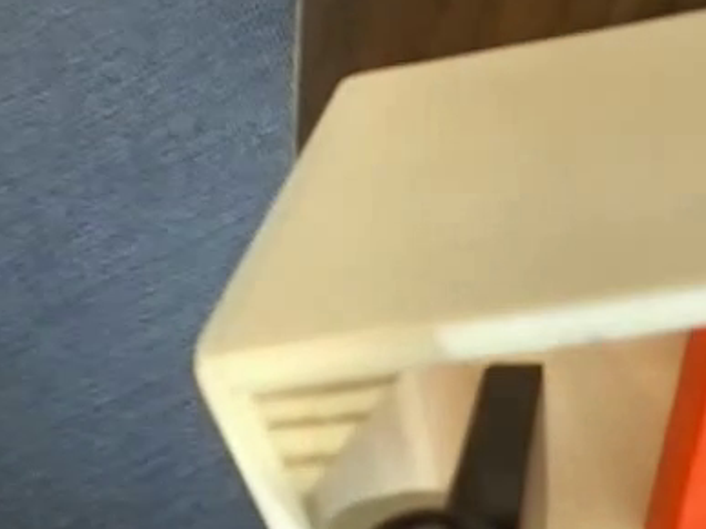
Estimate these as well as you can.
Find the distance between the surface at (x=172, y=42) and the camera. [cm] 88.2 centimetres
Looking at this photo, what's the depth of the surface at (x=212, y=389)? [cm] 12.9 centimetres
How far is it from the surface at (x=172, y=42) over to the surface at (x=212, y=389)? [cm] 77.4 centimetres
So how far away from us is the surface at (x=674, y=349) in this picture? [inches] 7.4 inches
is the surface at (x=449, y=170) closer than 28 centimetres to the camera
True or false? True
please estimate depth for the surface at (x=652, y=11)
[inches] 6.4 inches
